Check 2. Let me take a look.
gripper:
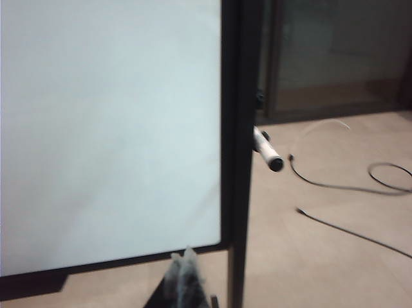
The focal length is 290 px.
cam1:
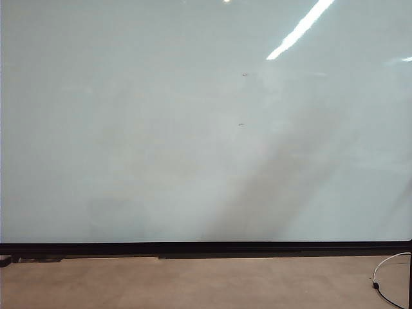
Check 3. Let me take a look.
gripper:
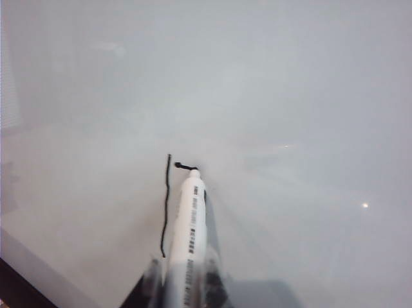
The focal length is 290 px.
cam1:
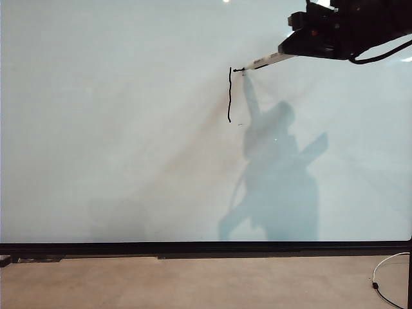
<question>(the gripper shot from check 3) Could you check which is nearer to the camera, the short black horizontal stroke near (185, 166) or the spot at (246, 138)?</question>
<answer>The spot at (246, 138)</answer>
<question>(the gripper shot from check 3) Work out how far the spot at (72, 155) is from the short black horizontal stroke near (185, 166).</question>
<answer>Approximately 12.6 centimeters</answer>
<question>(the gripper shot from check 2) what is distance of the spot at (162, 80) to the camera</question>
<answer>Approximately 28.7 centimeters</answer>
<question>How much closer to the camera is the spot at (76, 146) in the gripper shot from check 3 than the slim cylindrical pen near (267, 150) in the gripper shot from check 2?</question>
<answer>4.8 centimeters</answer>
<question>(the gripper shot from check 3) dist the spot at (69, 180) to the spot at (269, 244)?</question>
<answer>Approximately 19.7 centimeters</answer>
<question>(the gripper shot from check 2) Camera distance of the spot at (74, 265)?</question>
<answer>Approximately 39.7 centimeters</answer>
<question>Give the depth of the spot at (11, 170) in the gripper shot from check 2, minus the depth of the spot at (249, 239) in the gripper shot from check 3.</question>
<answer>13.0 centimeters</answer>
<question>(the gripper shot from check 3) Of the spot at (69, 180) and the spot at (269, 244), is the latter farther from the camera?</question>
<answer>No</answer>
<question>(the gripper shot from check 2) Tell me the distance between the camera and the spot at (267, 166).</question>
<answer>Approximately 174.7 centimeters</answer>
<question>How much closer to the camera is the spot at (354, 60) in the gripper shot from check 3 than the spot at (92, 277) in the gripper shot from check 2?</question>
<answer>106.7 centimeters</answer>
